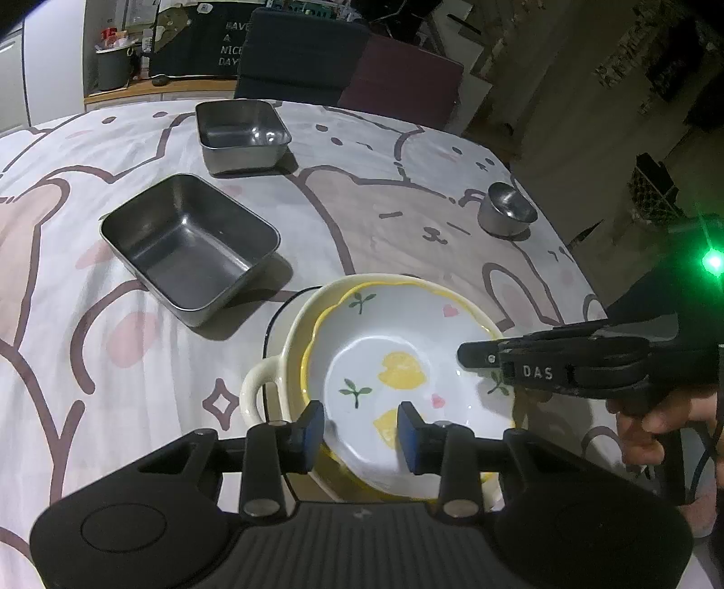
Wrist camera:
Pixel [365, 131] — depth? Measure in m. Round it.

That's 0.49 m.

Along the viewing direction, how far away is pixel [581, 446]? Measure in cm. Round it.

Maybe 31 cm.

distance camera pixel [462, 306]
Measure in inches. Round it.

The depth is 10 in.

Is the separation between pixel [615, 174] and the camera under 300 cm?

Yes.

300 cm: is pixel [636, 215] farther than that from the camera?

No.

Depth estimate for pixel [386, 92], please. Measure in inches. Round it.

About 61 in from the camera.

